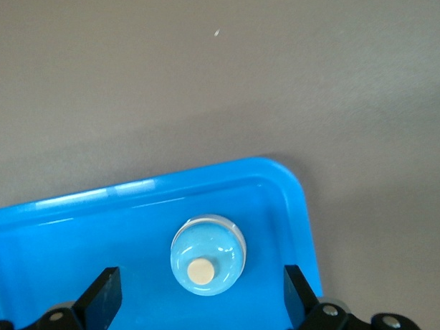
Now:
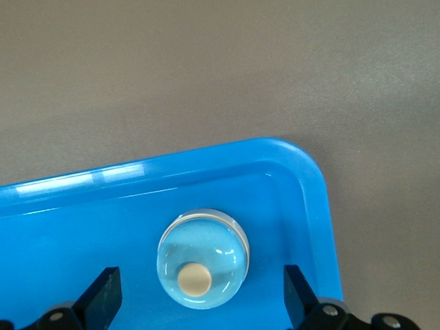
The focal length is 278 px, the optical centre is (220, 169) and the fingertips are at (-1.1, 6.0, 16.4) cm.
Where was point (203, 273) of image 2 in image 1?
[207, 267]
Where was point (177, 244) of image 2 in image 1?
[186, 243]
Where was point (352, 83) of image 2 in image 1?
[326, 109]
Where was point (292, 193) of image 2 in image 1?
[278, 201]
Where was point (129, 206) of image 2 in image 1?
[143, 214]
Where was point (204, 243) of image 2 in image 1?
[208, 242]
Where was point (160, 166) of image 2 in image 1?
[168, 181]
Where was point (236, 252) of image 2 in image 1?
[234, 249]
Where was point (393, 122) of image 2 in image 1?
[361, 140]
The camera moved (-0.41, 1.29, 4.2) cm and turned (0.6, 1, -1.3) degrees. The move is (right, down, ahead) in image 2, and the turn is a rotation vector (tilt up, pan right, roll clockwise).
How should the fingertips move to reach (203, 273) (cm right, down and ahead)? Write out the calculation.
Same point in image 1: (207, 267)
Lens distortion: small
Without the rotation = (207, 267) rotated by (-0.6, -1, 1.3) degrees = (200, 270)
Parallax in x = 200 - 203 = -3 px, too small to triangulate
Depth ≈ 15.8 cm
Right of the camera = (x - centre x) * depth / focal length = (203 - 220) * 15.8 / 278 = -1.0 cm
Down from the camera = (y - centre y) * depth / focal length = (273 - 169) * 15.8 / 278 = 5.9 cm
From the fingertips = (right, down, depth) - fingertips = (-1.0, 5.9, 15.8) - (-1.1, 6.0, 16.4) = (0.1, -0.1, -0.6) cm
Is that point where the fingertips would close? yes
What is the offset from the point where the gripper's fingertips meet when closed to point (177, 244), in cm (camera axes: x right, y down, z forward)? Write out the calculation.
Same point in image 1: (186, 243)
Lens distortion: small
Without the rotation = (186, 243) rotated by (-0.6, -1, 1.3) degrees = (179, 245)
Parallax in x = 179 - 177 = 2 px, too small to triangulate
Depth ≈ 17.0 cm
Right of the camera = (x - centre x) * depth / focal length = (177 - 220) * 17.0 / 278 = -2.6 cm
Down from the camera = (y - centre y) * depth / focal length = (244 - 169) * 17.0 / 278 = 4.6 cm
From the fingertips = (right, down, depth) - fingertips = (-2.6, 4.6, 17.0) - (-1.1, 6.0, 16.4) = (-1.5, -1.4, 0.6) cm
Is that point where the fingertips would close? maybe
